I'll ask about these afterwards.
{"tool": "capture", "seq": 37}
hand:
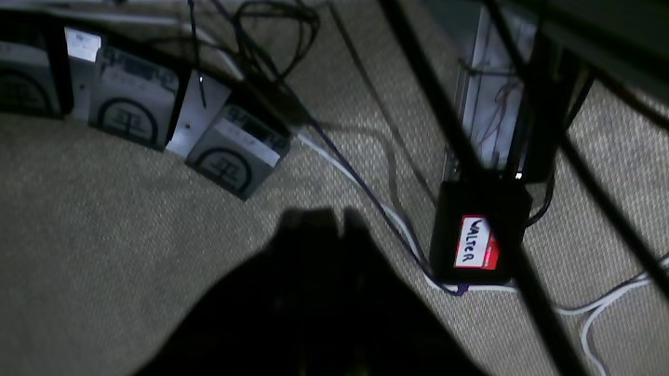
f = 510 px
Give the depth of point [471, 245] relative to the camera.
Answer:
Roughly 0.546 m.
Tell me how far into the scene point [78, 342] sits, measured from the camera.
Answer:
Roughly 0.703 m.
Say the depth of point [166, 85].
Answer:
Roughly 0.519 m.
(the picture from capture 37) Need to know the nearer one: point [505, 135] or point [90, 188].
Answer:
Point [505, 135].
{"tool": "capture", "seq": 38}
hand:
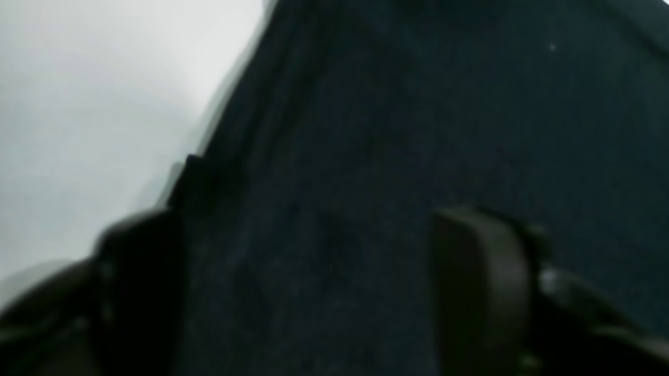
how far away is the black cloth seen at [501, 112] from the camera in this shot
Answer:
Roughly 0.247 m.
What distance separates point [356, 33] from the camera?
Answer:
Roughly 0.224 m.
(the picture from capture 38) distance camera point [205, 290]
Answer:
Roughly 0.172 m.
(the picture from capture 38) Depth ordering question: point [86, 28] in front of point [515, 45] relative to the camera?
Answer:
Yep.
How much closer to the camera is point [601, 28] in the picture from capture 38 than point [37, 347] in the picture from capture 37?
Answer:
0.420 m.
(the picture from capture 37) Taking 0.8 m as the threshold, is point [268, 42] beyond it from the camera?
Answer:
Nope.
